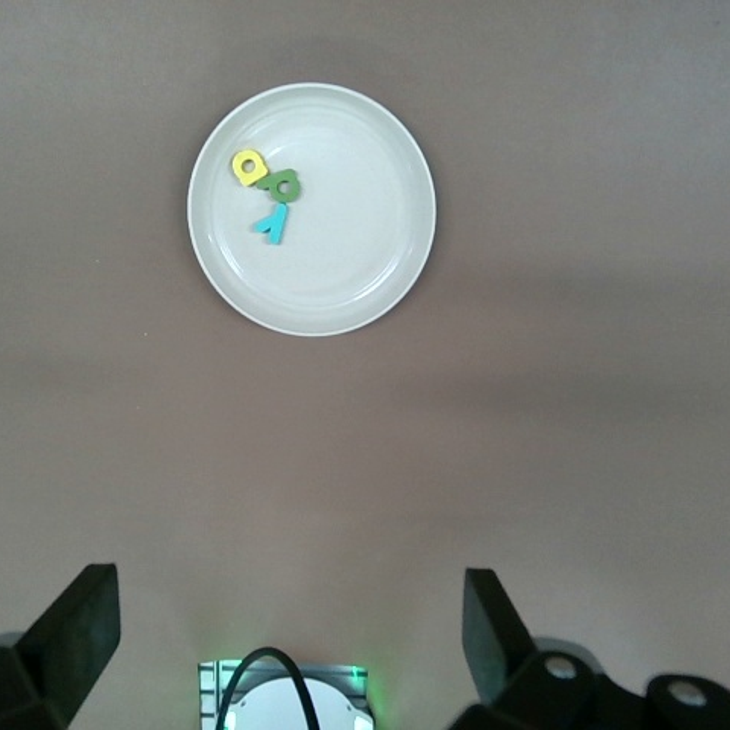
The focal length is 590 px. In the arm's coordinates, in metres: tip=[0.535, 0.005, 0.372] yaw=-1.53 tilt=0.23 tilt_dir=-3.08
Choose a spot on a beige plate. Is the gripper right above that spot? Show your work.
Beige plate: pixel (362, 259)
Where the gripper would land: (316, 289)
Offset right in the image ≈ 0.040 m
Offset up in the image ≈ 0.026 m
Image right, in the arm's axes = (cos(yaw), sin(yaw)) = (cos(-1.53), sin(-1.53)) = (0.041, -0.999)
Image up, in the arm's axes = (-sin(yaw), cos(yaw)) = (0.999, 0.041)
Move = offset right · image right + offset up · image up = 0.040 · (0.041, -0.999) + 0.026 · (0.999, 0.041) = (0.028, -0.039) m
Goal = tip + move = (0.535, 0.005) + (0.028, -0.039) = (0.563, -0.034) m
Distance to move = √(0.028² + (-0.039)²) = 0.048 m
Lined up (within 0.02 m)? 0.048 ≥ 0.02, so no
